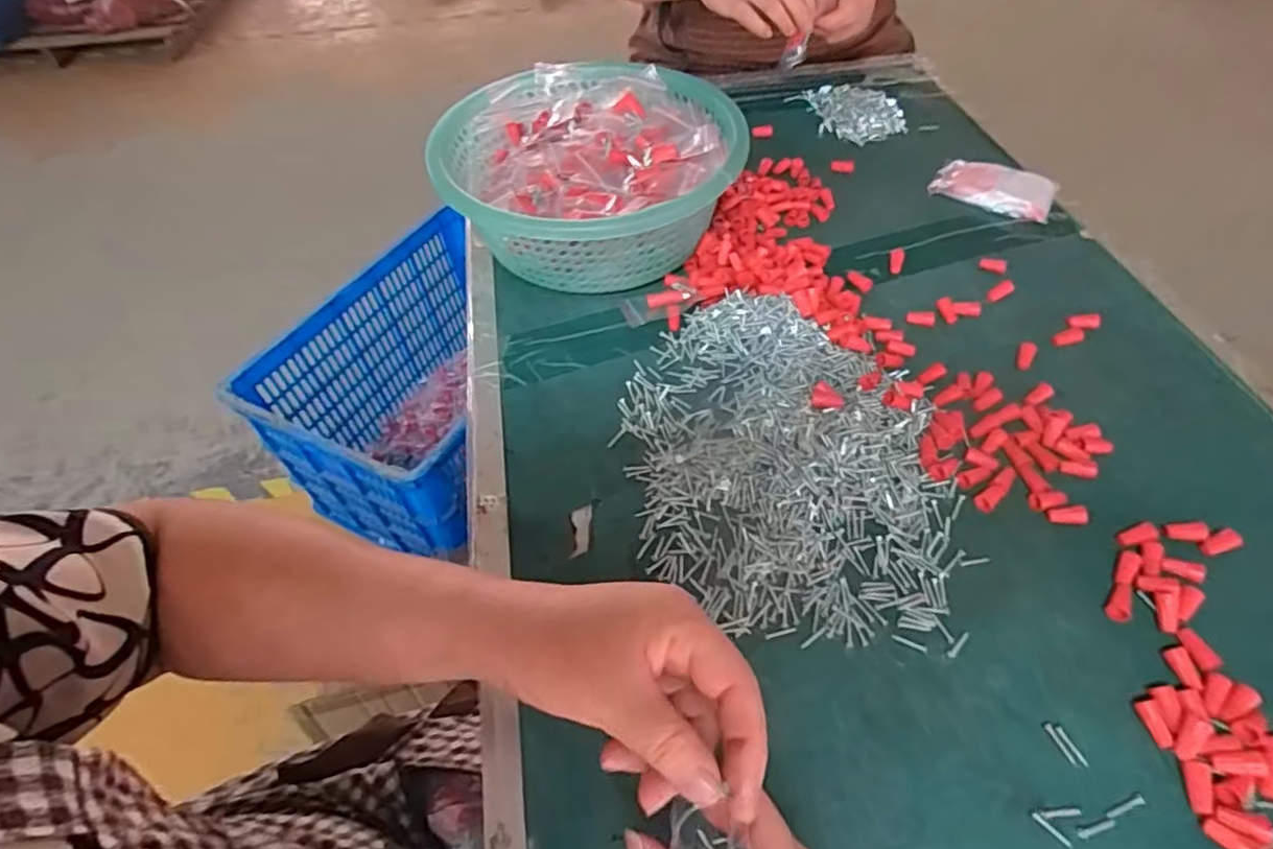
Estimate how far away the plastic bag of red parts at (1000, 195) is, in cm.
69.1
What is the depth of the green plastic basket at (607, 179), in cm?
62.9
